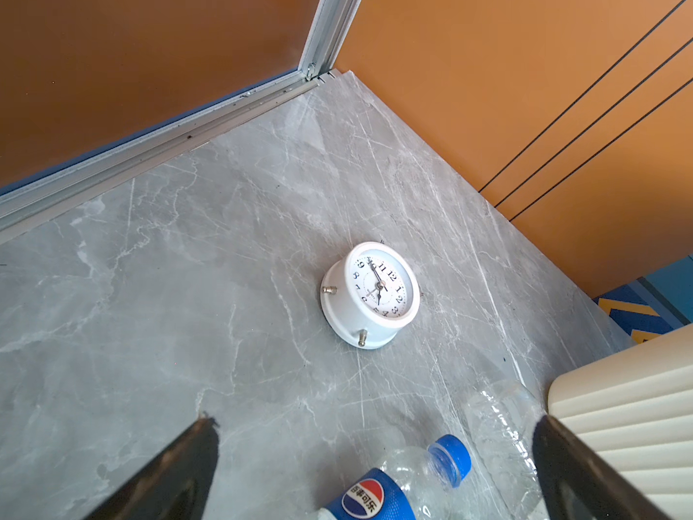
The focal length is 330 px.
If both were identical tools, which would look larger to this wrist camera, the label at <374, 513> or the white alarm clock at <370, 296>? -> the label
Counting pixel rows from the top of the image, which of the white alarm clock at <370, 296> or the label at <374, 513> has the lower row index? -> the white alarm clock
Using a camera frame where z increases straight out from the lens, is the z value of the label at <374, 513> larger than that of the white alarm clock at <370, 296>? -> no
